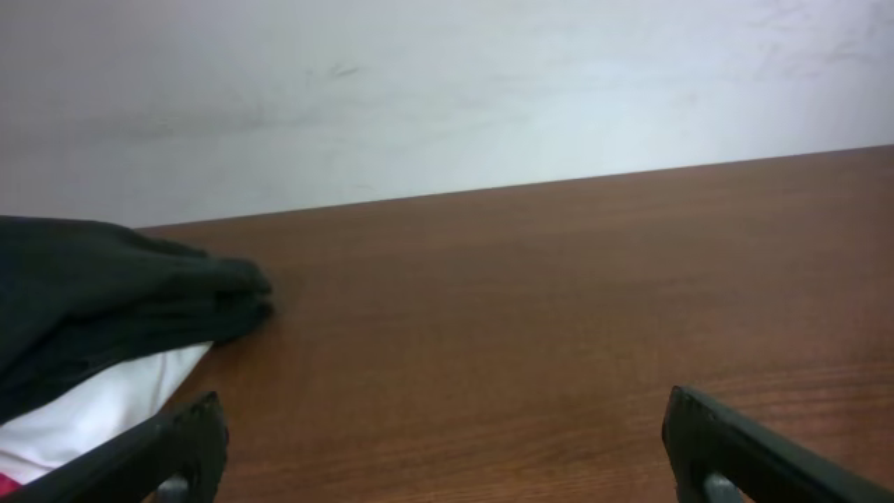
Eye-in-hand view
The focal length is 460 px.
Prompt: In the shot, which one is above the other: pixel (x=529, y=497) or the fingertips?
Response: In the shot, the fingertips are above pixel (x=529, y=497).

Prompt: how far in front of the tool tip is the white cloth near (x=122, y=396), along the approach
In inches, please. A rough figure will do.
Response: Depth-wise, along the approach, the white cloth near (x=122, y=396) lies in front of the fingers by 6 in.

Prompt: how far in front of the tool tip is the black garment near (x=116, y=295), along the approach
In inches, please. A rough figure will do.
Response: Depth-wise, along the approach, the black garment near (x=116, y=295) lies in front of the fingers by 7 in.

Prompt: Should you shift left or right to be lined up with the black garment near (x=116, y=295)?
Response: The black garment near (x=116, y=295) lies to the gripper's left.

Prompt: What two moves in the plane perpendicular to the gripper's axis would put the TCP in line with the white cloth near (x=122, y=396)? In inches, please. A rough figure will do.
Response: Aligning the claw with the white cloth near (x=122, y=396) in the gripper's own frame takes 8 in left and 5 in down.

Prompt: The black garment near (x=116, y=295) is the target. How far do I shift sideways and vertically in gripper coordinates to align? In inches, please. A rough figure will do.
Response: To center the black garment near (x=116, y=295) on the tool axis, the gripper moves 8 in left and 3 in down.

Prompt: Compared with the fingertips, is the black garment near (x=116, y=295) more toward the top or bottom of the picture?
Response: The black garment near (x=116, y=295) is closer to the top edge than the fingertips.

